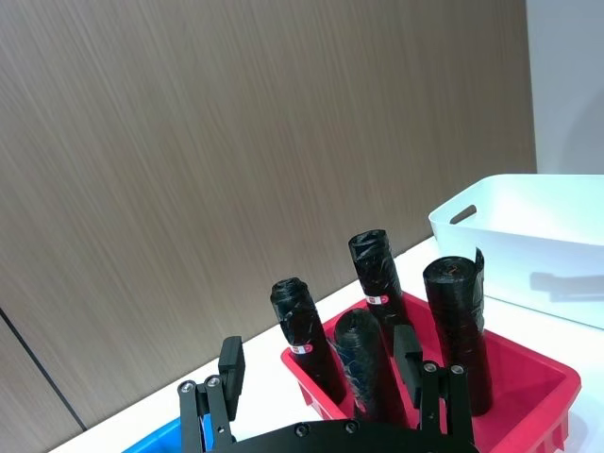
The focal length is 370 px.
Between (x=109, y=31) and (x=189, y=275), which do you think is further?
(x=189, y=275)

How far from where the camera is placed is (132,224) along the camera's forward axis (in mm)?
496

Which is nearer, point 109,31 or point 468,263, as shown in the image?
point 468,263

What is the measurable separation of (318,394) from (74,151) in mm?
402

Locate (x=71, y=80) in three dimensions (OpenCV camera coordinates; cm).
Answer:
(-27.7, -16.8, 43.8)

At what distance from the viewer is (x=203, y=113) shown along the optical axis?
510mm

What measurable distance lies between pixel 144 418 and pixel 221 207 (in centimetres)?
31.0

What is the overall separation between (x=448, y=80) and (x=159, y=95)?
1.675ft

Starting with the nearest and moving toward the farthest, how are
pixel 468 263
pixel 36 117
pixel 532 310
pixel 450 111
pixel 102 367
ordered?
pixel 468 263, pixel 36 117, pixel 532 310, pixel 102 367, pixel 450 111

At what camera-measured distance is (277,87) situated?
549 mm

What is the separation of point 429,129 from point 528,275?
0.339 metres

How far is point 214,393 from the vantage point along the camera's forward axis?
0.505 ft

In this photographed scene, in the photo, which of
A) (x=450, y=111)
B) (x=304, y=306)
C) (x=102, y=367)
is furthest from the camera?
(x=450, y=111)

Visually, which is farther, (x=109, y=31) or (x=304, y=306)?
(x=109, y=31)

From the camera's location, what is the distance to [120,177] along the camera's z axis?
480mm

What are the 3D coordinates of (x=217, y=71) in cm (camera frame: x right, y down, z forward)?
(-11.8, -20.6, 50.8)

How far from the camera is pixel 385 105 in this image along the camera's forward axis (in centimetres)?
63.6

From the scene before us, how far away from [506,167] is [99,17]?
0.784 m

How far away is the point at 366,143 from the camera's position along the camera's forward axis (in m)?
0.635

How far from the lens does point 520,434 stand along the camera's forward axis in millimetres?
270

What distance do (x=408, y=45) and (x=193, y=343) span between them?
1.979 ft

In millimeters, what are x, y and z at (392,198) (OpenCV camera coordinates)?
(162, -42, 681)

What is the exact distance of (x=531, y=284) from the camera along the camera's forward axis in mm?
451
